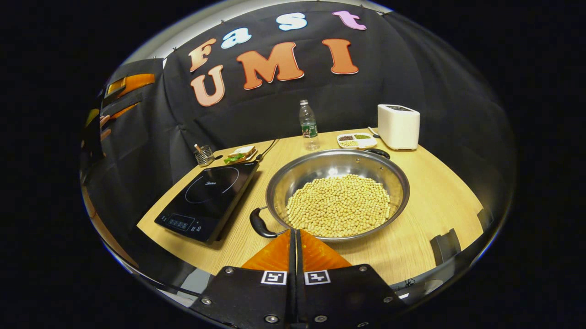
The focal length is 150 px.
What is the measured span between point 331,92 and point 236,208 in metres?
0.736

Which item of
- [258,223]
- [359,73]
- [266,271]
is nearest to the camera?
[266,271]

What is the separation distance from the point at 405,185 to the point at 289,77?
763 mm

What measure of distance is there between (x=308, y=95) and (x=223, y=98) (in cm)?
51.4

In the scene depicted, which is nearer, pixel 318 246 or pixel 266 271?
pixel 266 271

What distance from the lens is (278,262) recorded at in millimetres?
83

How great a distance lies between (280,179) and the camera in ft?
0.977

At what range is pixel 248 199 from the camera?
1.202 feet

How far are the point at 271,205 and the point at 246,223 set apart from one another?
11.0 cm

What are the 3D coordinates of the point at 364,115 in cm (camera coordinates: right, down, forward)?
(38.8, -33.0, 69.9)

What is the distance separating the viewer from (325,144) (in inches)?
23.60

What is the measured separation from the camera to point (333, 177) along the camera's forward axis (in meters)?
0.341

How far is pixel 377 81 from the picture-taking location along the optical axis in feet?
1.855

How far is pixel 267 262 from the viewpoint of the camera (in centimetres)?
8.2

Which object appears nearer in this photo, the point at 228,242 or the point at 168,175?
the point at 228,242

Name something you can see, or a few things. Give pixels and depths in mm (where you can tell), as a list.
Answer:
- black cable (260, 157)
- white toaster (398, 126): 370 mm
- small wire holder (204, 155)
- black induction cooktop (208, 195): 327 mm
- plate (357, 141): 515 mm
- steel pot (338, 170): 344 mm

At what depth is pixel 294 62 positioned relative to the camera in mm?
581

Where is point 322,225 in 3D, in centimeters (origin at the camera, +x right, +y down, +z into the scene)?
(4.9, 11.2, 23.2)
